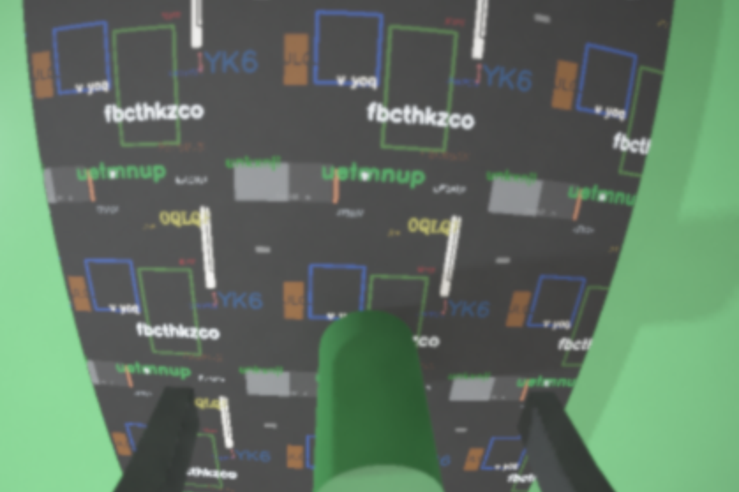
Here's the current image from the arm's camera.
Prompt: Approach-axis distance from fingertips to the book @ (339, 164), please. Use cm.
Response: 3.5 cm

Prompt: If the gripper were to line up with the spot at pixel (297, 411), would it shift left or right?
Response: Left

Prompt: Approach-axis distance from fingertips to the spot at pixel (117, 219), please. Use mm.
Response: 36 mm

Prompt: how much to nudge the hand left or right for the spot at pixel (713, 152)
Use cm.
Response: 11.0 cm right

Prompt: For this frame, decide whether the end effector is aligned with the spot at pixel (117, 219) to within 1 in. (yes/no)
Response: No

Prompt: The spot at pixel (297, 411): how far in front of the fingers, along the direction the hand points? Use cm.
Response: 3.5 cm

